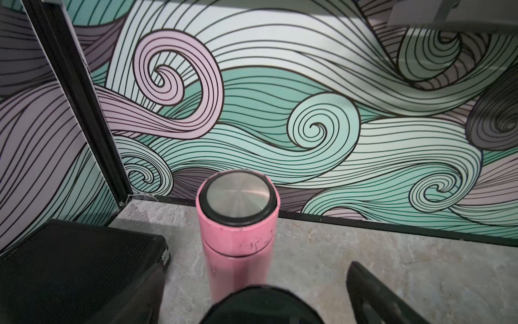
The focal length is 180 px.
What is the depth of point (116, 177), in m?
0.421
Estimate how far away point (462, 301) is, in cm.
29.3
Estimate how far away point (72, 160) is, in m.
0.348
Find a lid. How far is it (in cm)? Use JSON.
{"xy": [238, 198], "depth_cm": 13.6}
